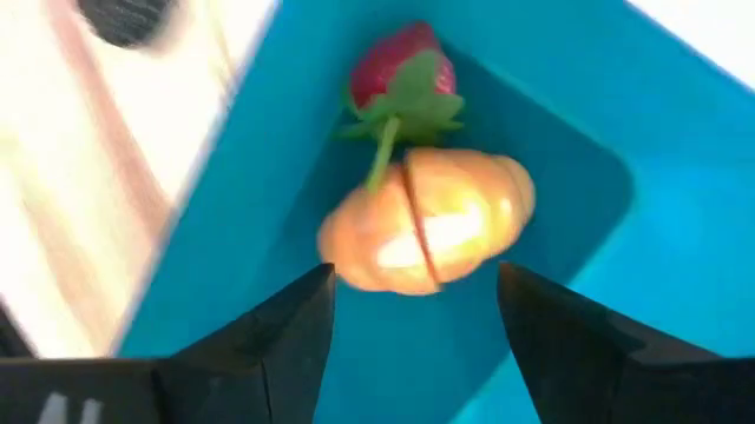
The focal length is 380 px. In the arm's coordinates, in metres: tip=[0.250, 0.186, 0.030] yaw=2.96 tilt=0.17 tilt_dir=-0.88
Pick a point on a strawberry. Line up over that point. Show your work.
Strawberry: pixel (401, 72)
Spot straight below the gripper: (422, 273)
Error right in the image: about -0.007 m
Error up in the image: about 0.056 m
Image right, in the arm's axes = (cos(yaw), sin(yaw)) = (cos(2.96), sin(2.96)) = (-0.984, 0.181)
Image up, in the arm's axes = (-sin(yaw), cos(yaw)) = (-0.181, -0.984)
Move = error right * image right + error up * image up = -0.007 * (-0.984, 0.181) + 0.056 * (-0.181, -0.984) = (-0.003, -0.056) m
New position = tip + move = (0.250, 0.186) + (-0.003, -0.056) = (0.247, 0.130) m
Length of the move = sqrt((-0.003)^2 + (-0.056)^2) = 0.056 m
Lined up already (within 0.02 m)? 0.056 >= 0.02, so no
